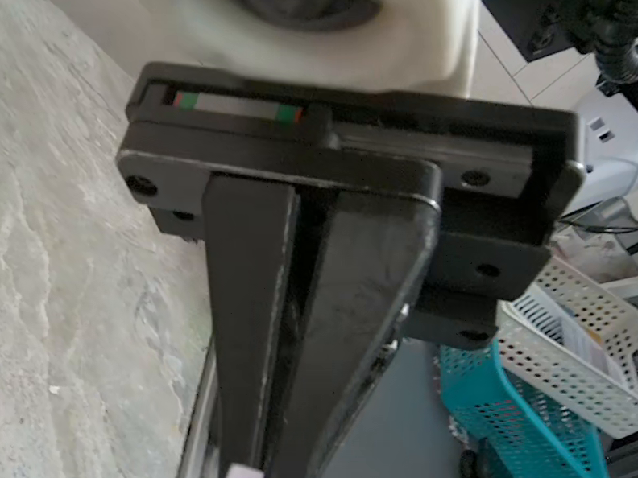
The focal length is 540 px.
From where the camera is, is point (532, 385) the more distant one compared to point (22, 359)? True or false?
true
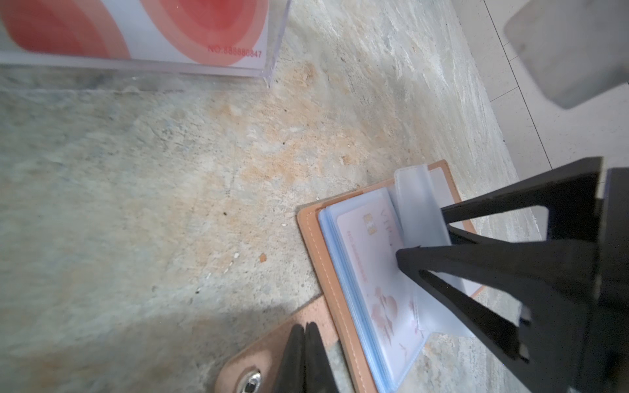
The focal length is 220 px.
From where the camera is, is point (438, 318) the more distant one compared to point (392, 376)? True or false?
true
